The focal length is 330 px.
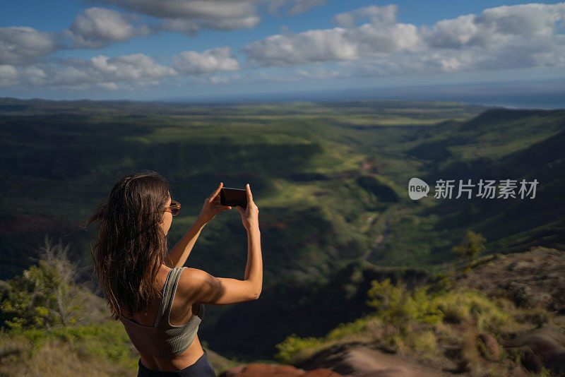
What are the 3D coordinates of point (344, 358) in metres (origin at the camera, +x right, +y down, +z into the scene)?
(1.46, 4.01, 7.71)

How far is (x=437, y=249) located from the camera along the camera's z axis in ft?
244

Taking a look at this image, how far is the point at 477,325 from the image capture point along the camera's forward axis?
8.04 metres

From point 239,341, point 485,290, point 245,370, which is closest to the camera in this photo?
point 245,370

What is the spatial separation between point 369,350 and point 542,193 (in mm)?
82819

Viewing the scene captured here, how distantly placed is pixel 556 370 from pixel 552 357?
348 millimetres

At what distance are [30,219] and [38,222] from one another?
6.06 feet

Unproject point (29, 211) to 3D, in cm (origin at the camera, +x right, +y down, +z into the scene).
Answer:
(-5893, 534, 7612)

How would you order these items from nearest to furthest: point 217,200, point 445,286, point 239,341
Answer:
point 217,200, point 445,286, point 239,341

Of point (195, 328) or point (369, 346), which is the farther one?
point (369, 346)

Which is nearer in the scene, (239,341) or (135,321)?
(135,321)

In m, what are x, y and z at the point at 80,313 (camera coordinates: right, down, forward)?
(-9.68, 5.99, 15.64)

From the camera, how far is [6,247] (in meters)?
63.4

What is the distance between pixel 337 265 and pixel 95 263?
78.6 meters

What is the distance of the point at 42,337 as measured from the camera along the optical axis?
26.3 feet

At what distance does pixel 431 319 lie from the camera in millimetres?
8562

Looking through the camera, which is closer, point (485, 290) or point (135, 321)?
point (135, 321)

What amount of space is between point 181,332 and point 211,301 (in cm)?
34

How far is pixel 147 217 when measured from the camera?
2.24 meters

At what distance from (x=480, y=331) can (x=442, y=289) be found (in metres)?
9.50

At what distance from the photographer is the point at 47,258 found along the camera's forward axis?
15867 mm

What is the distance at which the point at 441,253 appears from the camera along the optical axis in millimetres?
71125

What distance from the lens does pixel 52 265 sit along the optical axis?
1573 cm
